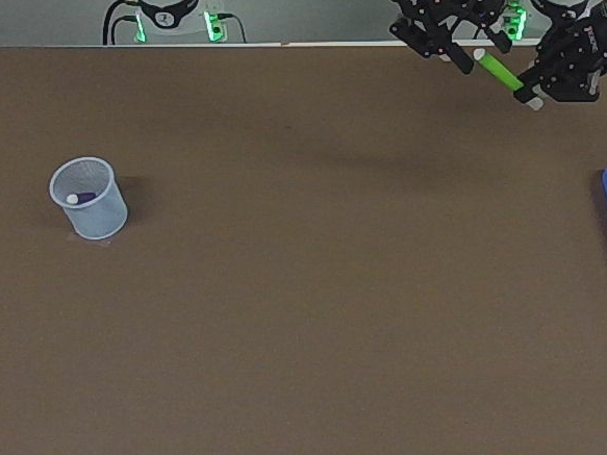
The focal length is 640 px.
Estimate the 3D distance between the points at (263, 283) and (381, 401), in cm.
24.2
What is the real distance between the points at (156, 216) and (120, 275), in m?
0.110
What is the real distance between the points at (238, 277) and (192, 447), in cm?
23.9
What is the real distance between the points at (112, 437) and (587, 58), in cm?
75.1
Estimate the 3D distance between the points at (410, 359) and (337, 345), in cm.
10.4
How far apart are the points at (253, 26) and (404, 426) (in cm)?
147.2
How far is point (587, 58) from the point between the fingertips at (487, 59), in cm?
11.1
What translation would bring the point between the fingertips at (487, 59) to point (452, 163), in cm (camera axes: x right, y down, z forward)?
0.2, 11.9, 33.6
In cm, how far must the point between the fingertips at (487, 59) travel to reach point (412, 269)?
36.3
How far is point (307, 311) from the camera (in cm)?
92.6
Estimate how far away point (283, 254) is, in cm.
97.7
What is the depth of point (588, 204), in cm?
103.7
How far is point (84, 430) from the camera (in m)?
0.827
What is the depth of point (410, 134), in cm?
111.8
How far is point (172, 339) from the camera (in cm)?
89.8
